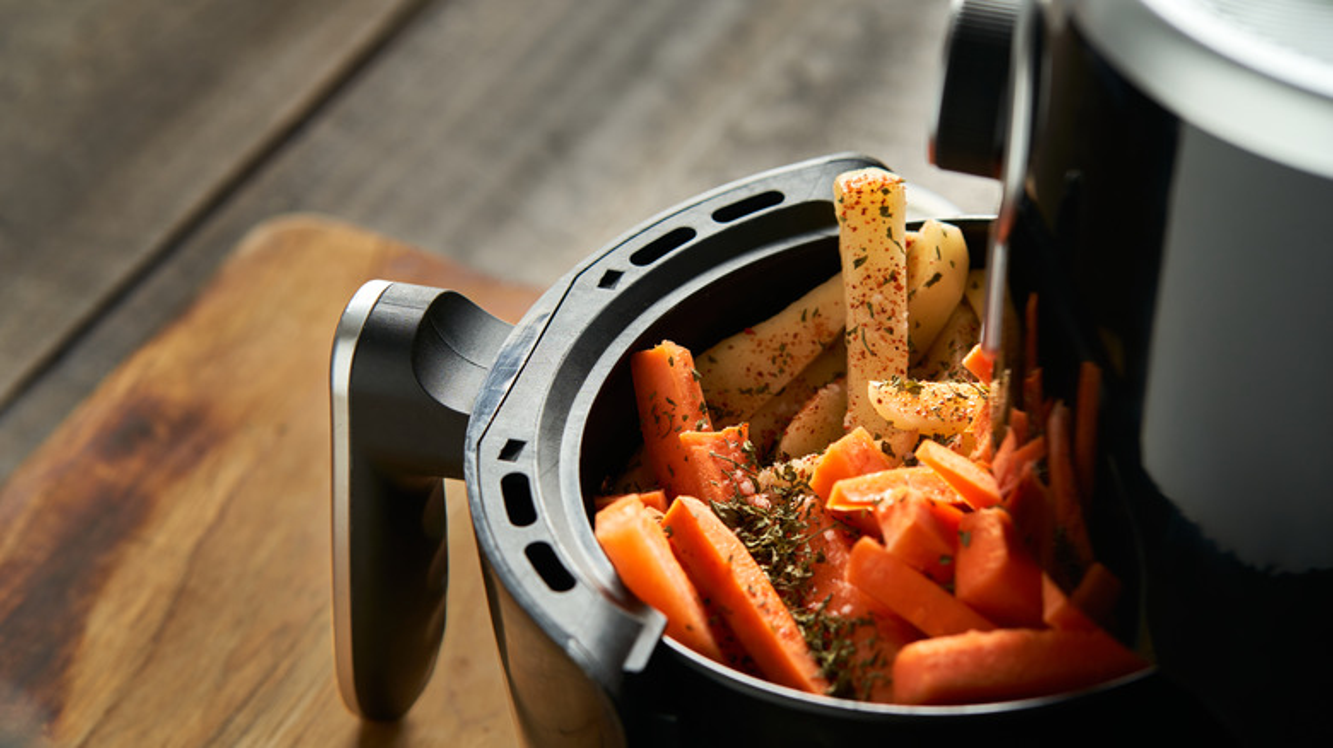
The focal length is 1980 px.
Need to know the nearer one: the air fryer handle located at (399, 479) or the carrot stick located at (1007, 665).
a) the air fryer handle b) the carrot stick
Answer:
b) the carrot stick
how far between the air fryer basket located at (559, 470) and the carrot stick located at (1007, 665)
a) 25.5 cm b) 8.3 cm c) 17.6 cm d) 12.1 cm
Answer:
d) 12.1 cm
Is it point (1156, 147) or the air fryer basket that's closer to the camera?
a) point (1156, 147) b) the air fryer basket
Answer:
a) point (1156, 147)
